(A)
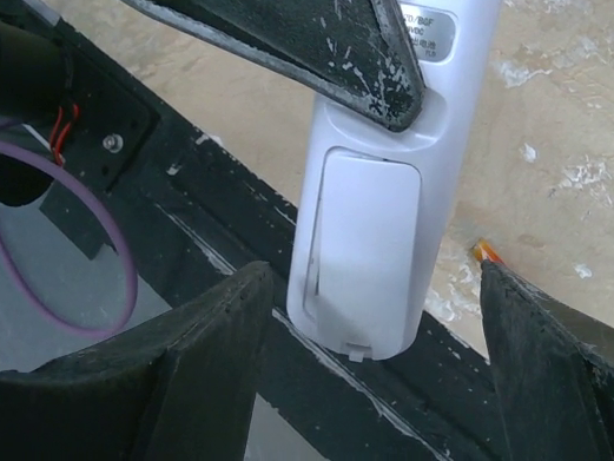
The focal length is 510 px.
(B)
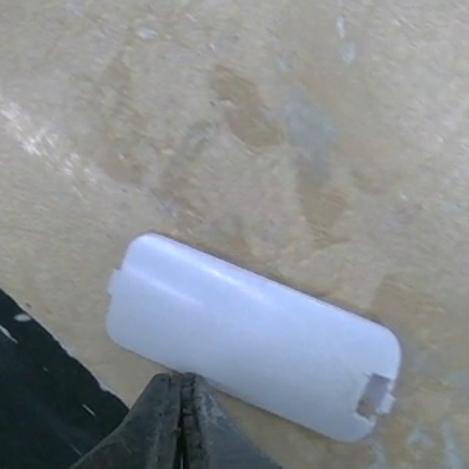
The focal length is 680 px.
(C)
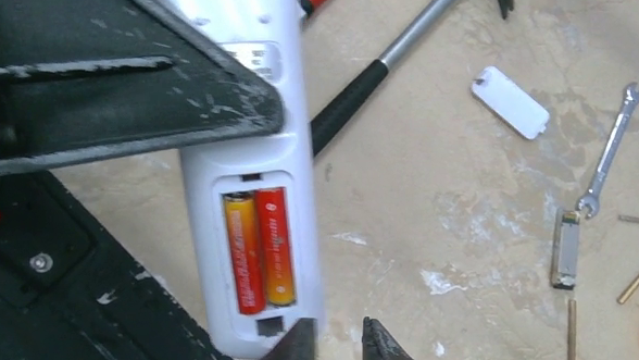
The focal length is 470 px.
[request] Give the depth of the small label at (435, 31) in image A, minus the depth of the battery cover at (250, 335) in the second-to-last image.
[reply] -2.0 cm.
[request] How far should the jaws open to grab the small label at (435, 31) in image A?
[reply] 1.1 cm.
